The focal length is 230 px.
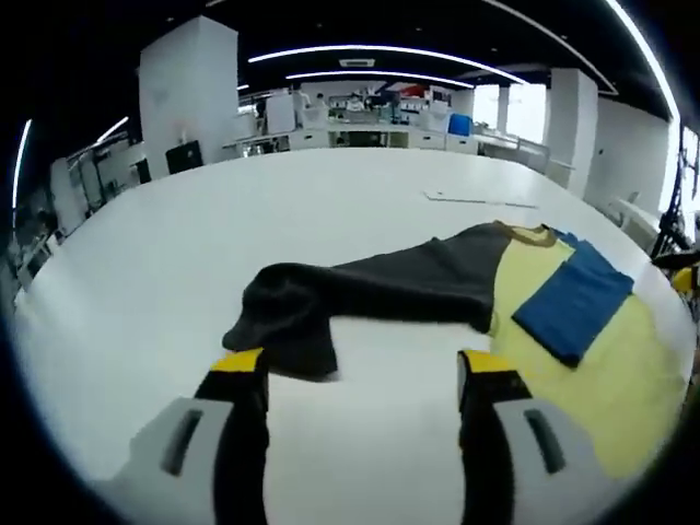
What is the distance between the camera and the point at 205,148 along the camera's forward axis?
1.820m

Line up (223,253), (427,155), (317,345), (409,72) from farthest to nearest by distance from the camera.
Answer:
(409,72) > (427,155) > (223,253) > (317,345)

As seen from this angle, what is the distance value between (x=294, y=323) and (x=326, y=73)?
22.621 feet

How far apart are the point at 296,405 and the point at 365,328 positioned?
83 millimetres

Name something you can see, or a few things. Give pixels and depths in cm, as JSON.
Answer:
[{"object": "white tabletop", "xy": [164, 252], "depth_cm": 27.4}, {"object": "garment", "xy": [459, 284], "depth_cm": 21.6}]

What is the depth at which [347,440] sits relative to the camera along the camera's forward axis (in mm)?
107

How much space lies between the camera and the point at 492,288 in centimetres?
21.1

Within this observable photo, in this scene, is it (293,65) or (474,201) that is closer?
(474,201)

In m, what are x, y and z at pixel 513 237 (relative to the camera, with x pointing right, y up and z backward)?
(0.230, 0.030, -0.291)

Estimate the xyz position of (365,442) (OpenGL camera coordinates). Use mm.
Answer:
(3, -111, -106)

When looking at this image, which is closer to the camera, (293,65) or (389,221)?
(389,221)

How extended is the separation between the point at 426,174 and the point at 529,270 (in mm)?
404

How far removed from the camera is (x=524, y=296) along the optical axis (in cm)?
19.6

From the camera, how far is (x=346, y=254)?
265 mm

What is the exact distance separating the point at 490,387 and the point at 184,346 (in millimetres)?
225

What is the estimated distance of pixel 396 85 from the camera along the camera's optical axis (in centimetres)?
520.6

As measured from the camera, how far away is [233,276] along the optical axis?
0.760 feet

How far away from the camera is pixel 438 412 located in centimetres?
12.0
